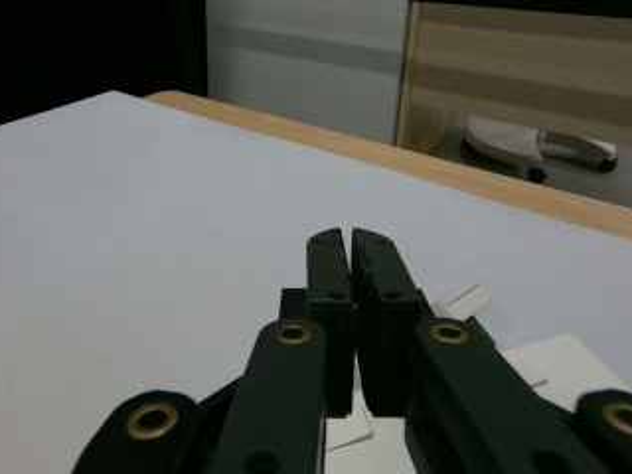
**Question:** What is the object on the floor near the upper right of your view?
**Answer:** Base of a wheeled chair

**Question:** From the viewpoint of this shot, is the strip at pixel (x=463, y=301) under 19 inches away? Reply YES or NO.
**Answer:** YES.

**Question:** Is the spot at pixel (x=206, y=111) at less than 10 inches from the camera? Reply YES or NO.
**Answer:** NO.

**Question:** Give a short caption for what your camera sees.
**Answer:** Black gripper over a white tabletop

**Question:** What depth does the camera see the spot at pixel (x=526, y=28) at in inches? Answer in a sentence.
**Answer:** That's 44.8 inches.

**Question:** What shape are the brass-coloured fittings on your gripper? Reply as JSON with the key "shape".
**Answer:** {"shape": "round"}

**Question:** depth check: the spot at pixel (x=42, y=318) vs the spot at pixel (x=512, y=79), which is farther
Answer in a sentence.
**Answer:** The spot at pixel (x=512, y=79) is further away.

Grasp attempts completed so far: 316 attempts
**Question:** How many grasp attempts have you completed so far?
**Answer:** I have completed 316 grasp attempts so far.

